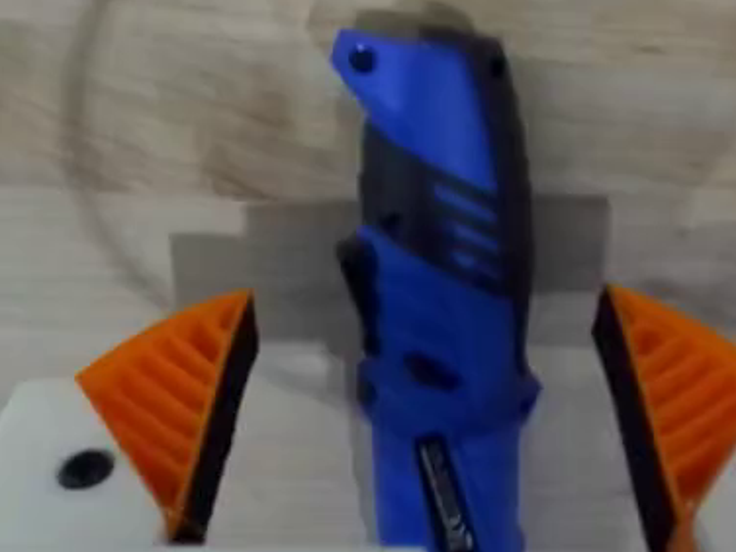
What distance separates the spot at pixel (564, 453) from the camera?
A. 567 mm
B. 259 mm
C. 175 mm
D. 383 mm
B. 259 mm
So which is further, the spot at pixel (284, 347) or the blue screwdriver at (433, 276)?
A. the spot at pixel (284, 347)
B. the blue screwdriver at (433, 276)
A. the spot at pixel (284, 347)
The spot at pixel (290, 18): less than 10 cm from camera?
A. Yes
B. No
B. No
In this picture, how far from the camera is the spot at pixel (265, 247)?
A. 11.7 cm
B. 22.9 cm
B. 22.9 cm
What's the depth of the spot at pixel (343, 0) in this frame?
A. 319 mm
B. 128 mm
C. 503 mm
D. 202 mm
D. 202 mm
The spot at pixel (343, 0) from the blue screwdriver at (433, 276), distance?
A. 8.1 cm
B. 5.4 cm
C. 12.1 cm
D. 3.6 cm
A. 8.1 cm
